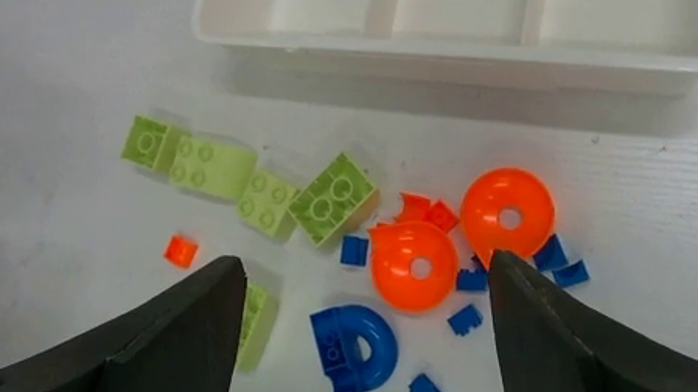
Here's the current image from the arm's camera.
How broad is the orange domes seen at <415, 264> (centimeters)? around 4.6 centimeters
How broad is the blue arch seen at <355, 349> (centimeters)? around 4.2 centimeters
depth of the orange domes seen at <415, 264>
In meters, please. around 0.321 meters
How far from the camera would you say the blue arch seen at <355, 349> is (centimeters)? around 33.3 centimeters
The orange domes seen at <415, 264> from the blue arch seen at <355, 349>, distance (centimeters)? around 5.8 centimeters
